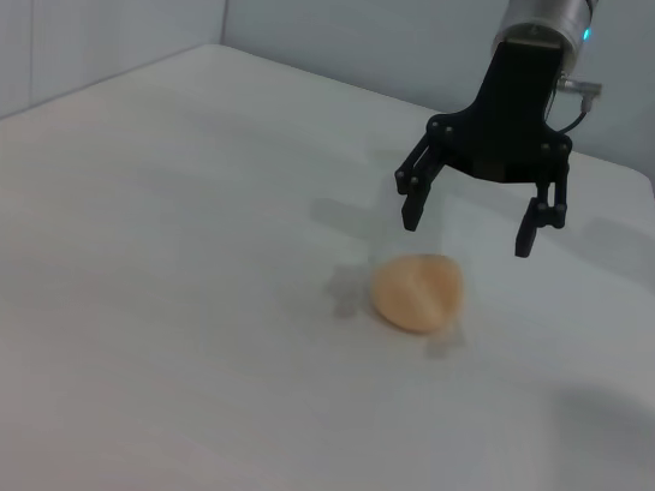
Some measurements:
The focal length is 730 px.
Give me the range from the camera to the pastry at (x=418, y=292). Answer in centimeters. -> around 49.2 cm
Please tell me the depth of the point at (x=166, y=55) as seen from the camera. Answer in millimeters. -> around 861 mm
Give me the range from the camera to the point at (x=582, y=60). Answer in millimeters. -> around 864 mm
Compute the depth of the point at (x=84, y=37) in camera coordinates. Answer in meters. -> around 0.698 m
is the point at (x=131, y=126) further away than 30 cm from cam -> yes
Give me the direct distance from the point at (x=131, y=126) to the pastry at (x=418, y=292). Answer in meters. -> around 0.337 m
